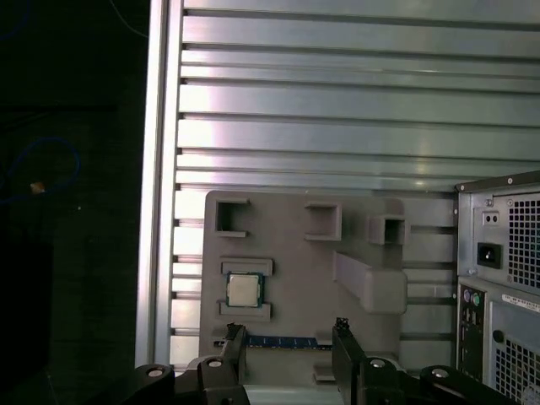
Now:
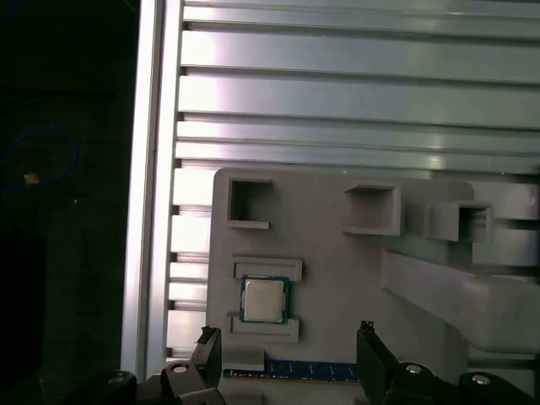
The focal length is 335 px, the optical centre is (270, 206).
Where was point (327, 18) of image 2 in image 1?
[292, 73]
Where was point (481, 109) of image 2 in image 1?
[410, 142]
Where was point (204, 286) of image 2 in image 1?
[199, 280]
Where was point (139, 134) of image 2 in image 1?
[148, 165]
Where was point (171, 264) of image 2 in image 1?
[174, 264]
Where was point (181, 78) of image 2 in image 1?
[180, 121]
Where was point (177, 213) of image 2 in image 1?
[178, 224]
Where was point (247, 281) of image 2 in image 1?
[231, 276]
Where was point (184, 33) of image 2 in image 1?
[181, 86]
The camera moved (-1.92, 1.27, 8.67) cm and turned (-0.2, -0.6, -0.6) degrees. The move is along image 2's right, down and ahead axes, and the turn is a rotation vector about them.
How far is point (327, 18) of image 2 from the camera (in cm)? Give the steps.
In image 1: (292, 73)
Lens distortion: small
Corrected for the turn = (292, 73) rotated by (0.2, 0.6, 0.6) degrees = (297, 72)
Parallax in y = 72 - 18 = 54 px
Pixels from centre = 72 - 206 = -134 px
Depth = (focal length × move down - pixels from centre × move ahead) / parallax = (335 × 1.27 - (-134) × 8.67) / 54 = (425.45 - (-1161.78)) / 54 = 1587.23 / 54 = 29.4 cm
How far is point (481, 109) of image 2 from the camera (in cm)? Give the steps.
In image 1: (410, 142)
Lens distortion: small
Corrected for the turn = (410, 142) rotated by (0.2, 0.6, 0.6) degrees = (415, 142)
Parallax in x = 415 - 481 = -66 px
Pixels from centre = 415 - 270 = 145 px
Depth = (focal length × move right - pixels from centre × move ahead) / parallax = (335 × (-1.92) - 145 × 8.67) / (-66) = (-643.2 - 1257.15) / (-66) = -1900.35 / (-66) = 28.8 cm
